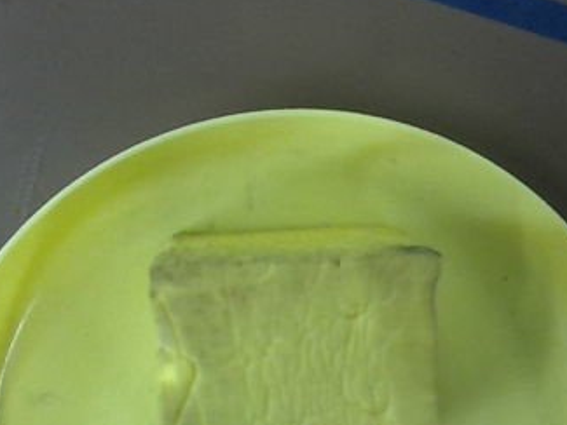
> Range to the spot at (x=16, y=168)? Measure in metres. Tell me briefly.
Roughly 0.22m from the viewpoint.
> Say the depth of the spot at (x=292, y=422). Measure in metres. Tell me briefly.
0.18m, roughly.
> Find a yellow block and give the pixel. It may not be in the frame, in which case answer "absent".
(x=302, y=401)
